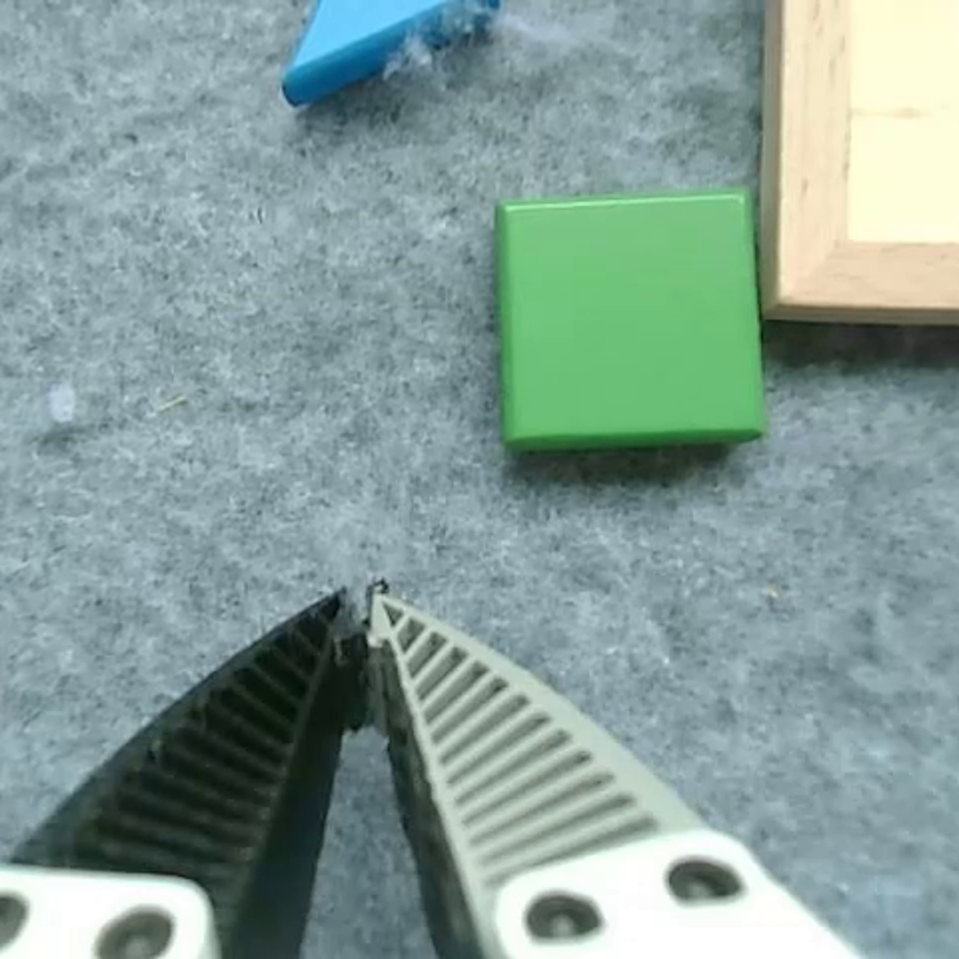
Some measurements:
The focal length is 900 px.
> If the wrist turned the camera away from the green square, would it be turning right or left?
Left.
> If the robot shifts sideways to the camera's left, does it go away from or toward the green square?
Away from.
